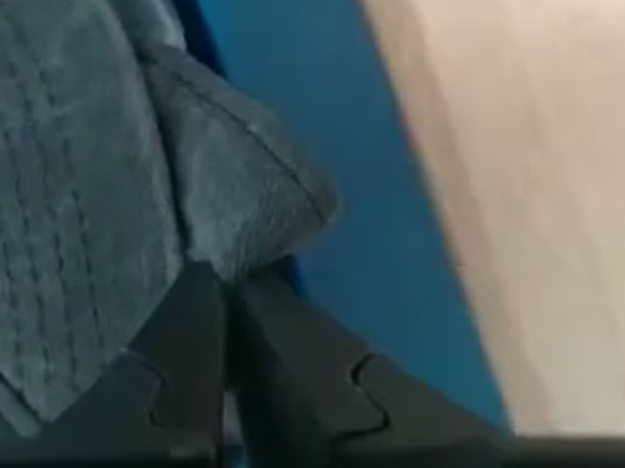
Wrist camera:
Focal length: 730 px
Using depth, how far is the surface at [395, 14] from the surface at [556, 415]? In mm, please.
Approximately 100 mm
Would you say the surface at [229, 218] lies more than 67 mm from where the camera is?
Yes
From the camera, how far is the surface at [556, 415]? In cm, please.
Approximately 18.3 cm
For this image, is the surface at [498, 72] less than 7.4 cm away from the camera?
No
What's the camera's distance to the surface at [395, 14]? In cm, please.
Approximately 17.5 cm
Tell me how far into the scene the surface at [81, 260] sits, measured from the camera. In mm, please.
Approximately 110 mm
